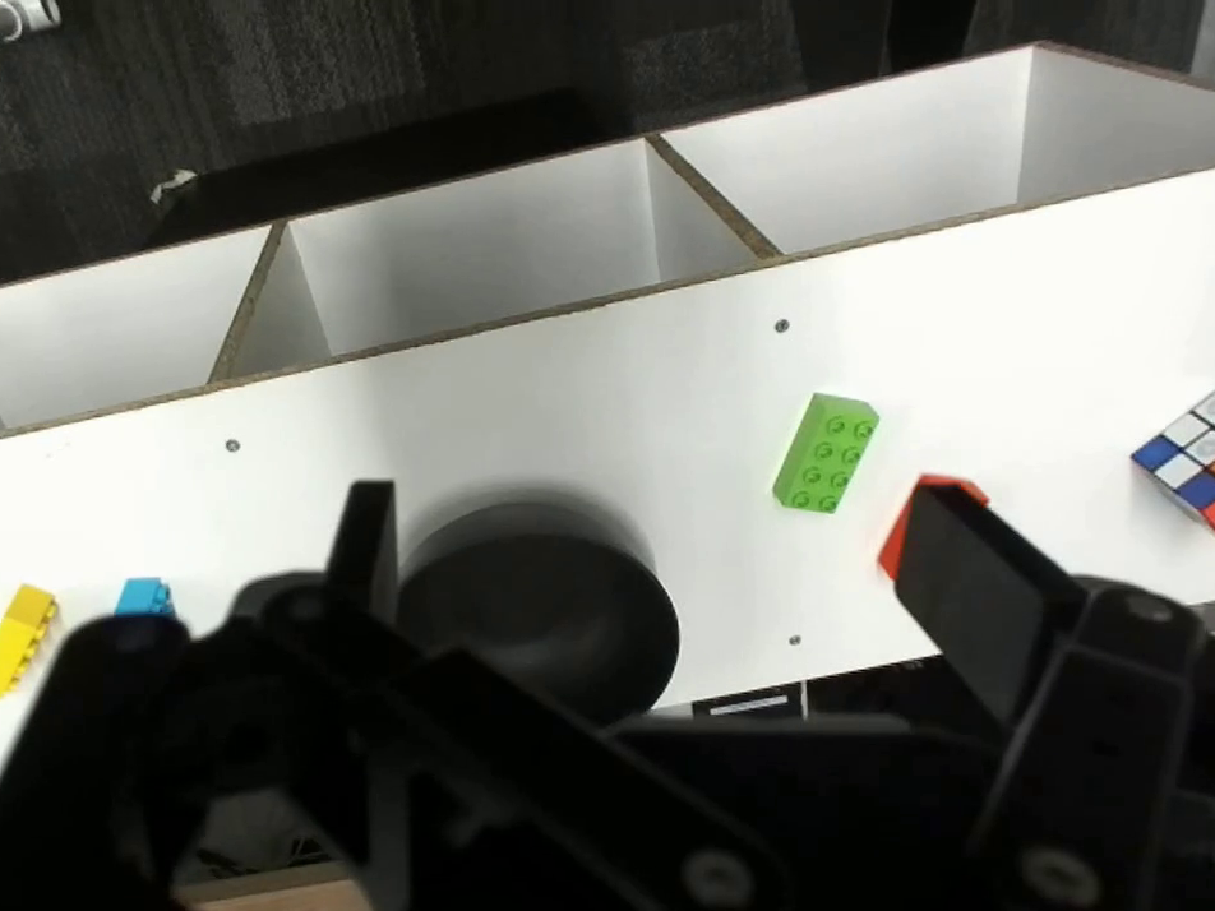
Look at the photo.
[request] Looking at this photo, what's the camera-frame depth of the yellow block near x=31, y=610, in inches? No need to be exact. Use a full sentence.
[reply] The distance between the lens and the yellow block near x=31, y=610 is 21 in.
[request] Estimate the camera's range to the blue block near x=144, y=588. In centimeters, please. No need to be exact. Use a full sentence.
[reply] The blue block near x=144, y=588 sits 55 cm from the camera.
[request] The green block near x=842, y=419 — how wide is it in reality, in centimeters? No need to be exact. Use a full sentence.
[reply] The green block near x=842, y=419 is roughly 4 cm across.
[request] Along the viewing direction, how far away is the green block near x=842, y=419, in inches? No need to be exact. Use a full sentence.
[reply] From where the picture was taken, the green block near x=842, y=419 is about 20 in away.
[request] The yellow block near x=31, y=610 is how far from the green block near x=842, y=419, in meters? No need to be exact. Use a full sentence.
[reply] The direct distance between the green block near x=842, y=419 and the yellow block near x=31, y=610 works out to 0.47 m.
